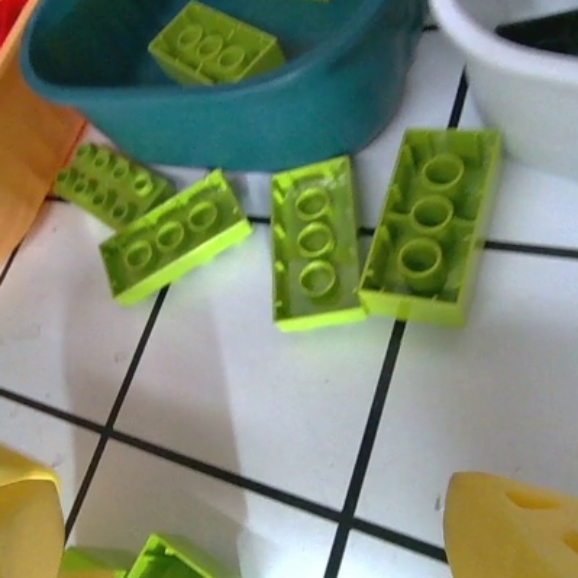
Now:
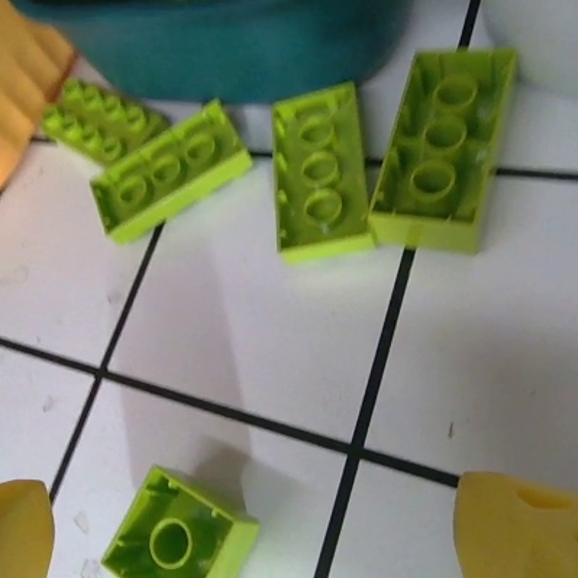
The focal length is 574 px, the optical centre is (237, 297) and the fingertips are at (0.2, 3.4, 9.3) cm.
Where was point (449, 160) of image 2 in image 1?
[436, 239]
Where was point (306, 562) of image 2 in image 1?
out of view
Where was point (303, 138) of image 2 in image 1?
[300, 209]
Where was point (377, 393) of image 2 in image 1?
[367, 462]
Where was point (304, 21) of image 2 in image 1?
[301, 104]
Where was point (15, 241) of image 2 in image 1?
[28, 298]
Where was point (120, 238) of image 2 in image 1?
[127, 300]
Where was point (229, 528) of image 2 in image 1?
out of view
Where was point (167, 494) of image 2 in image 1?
[164, 560]
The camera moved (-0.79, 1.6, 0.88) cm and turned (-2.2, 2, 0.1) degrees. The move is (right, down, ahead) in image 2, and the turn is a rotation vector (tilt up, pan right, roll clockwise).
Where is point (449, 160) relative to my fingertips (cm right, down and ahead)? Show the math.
Same point in image 1: (436, 239)
Lens distortion: small
With the camera's turn undone = (436, 239) rotated by (2.2, -2, -0.1) degrees = (415, 217)
Shift in y = 217 - 160 = 57 px
Pixels from centre = 217 - 297 = -80 px
Depth = (focal length * move down - pixels from centre * move ahead) / shift = (574 * 1.6 - (-80) * 0.88) / 57 = (918.4 - (-70.4)) / 57 = 988.8 / 57 = 17.3 cm
Right of the camera = (x - centre x) * depth / focal length = (449 - 237) * 17.3 / 574 = 6.4 cm
Down from the camera = (y - centre y) * depth / focal length = (160 - 297) * 17.3 / 574 = -4.1 cm
From the fingertips = (right, down, depth) - fingertips = (6.4, -4.1, 17.3) - (0.2, 3.4, 9.3) = (6.2, -7.5, 8.0) cm
Would the fingertips close on that exact spot? no
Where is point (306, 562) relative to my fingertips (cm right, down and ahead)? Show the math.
Same point in image 1: out of view, so can't triangulate
Depth by eye ~ 16.4 cm
Right of the camera = (x - centre x) * depth / focal length = (306 - 237) * 16.4 / 574 = 2.0 cm
Down from the camera = (y - centre y) * depth / focal length = (562 - 297) * 16.4 / 574 = 7.6 cm
From the fingertips = (right, down, depth) - fingertips = (2.0, 7.6, 16.4) - (0.2, 3.4, 9.3) = (1.8, 4.2, 7.1) cm
Would the fingertips close on that exact spot? no
